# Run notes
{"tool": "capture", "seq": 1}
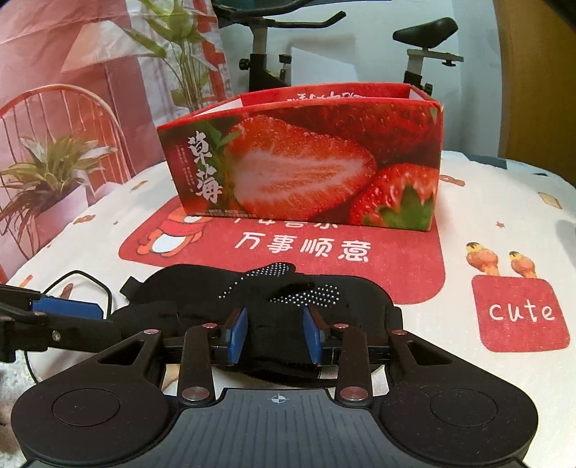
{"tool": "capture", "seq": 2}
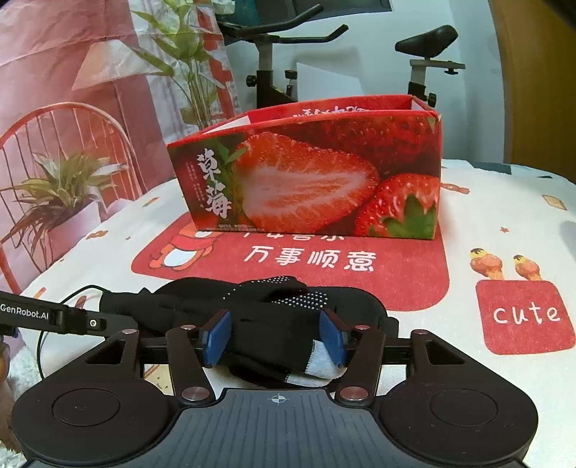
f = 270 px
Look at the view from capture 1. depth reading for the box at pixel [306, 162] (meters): 0.240
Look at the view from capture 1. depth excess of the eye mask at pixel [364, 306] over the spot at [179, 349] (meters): 0.068
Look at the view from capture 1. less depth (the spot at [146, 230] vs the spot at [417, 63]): spot at [146, 230]
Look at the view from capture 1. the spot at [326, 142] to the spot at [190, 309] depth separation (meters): 0.039
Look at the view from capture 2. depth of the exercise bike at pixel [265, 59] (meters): 0.845
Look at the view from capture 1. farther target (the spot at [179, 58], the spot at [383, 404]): spot at [179, 58]
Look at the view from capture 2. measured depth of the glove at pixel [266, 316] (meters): 0.147
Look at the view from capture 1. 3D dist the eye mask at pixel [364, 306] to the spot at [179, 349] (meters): 0.116
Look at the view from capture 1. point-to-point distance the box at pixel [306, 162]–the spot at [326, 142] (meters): 0.029
